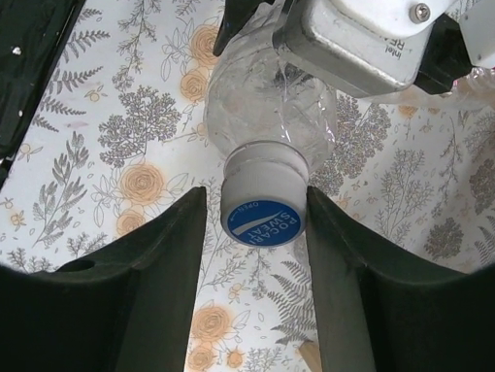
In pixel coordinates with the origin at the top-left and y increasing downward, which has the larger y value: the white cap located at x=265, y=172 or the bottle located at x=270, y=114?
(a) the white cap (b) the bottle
a
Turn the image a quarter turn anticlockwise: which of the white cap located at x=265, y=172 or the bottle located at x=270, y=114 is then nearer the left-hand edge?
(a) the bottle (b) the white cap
a
